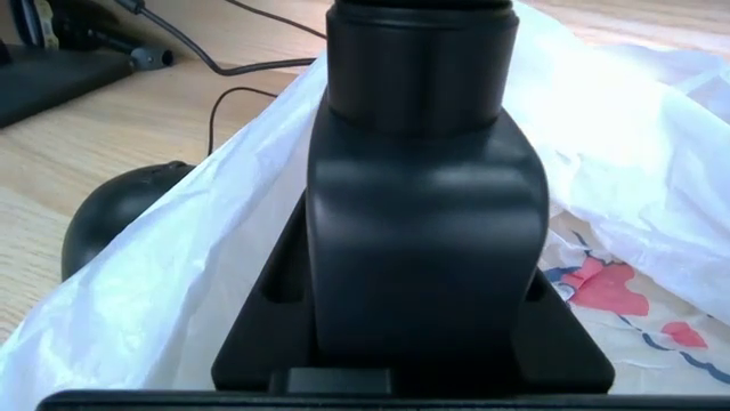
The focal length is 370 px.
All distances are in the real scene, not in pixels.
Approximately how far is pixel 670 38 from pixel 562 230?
0.215 meters

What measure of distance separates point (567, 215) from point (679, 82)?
8.4 cm

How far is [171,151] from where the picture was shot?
10.46 inches

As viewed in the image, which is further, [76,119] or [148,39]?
[148,39]

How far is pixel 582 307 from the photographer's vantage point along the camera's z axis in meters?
0.168

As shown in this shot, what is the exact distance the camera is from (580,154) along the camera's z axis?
7.73 inches

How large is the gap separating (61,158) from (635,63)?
34.7 centimetres

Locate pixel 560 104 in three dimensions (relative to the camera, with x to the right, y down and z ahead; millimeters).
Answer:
(102, -53, 197)

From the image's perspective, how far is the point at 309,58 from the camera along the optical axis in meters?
0.384

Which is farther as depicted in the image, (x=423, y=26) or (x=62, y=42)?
(x=62, y=42)

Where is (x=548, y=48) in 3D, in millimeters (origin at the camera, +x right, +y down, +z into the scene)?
(91, -78, 188)

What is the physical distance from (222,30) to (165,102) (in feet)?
0.378

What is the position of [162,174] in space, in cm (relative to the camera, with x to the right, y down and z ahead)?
(-9.8, -1.5, 18.1)

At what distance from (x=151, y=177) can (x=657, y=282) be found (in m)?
0.243

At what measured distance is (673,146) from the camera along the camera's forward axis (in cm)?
18.2

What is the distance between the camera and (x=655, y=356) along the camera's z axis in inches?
5.90

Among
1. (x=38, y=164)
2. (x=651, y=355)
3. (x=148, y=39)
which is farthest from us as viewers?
(x=148, y=39)

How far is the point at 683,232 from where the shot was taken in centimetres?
17.6

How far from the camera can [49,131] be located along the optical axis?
281mm

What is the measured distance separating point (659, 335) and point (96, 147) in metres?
0.344

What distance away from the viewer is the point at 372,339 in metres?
0.064

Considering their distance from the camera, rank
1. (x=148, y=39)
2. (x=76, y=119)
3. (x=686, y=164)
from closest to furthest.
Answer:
(x=686, y=164), (x=76, y=119), (x=148, y=39)
